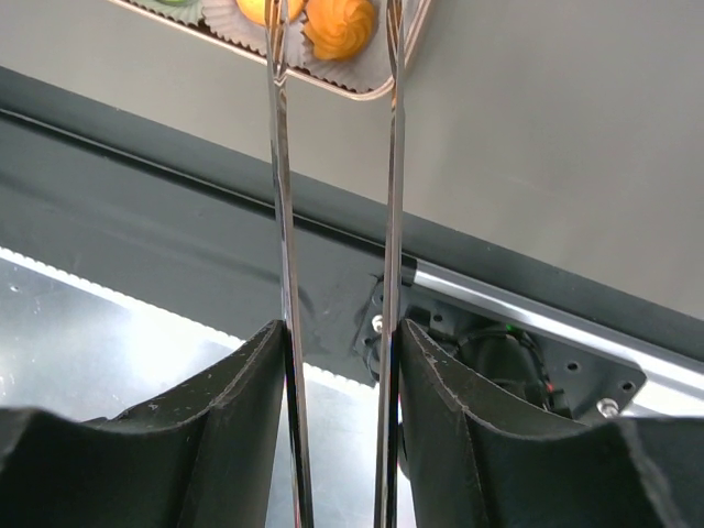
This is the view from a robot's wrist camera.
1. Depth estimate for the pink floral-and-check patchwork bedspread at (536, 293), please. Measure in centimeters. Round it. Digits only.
no pink floral-and-check patchwork bedspread visible
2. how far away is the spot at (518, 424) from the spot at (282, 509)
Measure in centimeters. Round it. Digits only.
45
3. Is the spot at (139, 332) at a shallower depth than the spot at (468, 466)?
no
